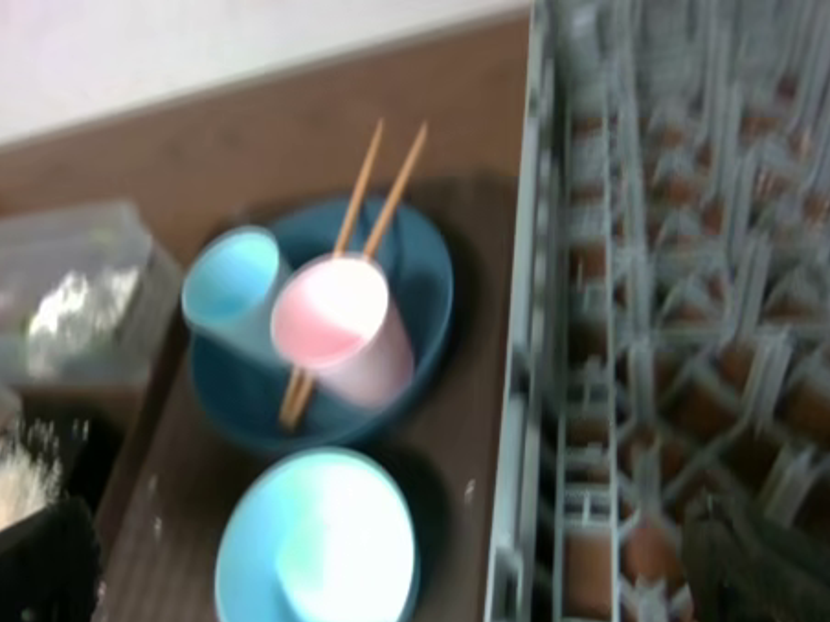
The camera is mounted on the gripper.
- To bring the dishwasher rack at (739, 312) to the middle of the view, should the viewport pan right or left?
= right
- Would a person facing the camera need to reach to their left to get the dishwasher rack at (739, 312)?
= yes
- To drop the dark blue plate at (241, 386) out of the shot soonest, which way should the camera pan, right or left?
= right
- Does the part of the dark blue plate at (241, 386) lie within pixel columns 0 to width / 2?
= yes
- To drag the brown tray at (184, 476) toward the centre of the photo, which way should it be pulled, left or right?
= right
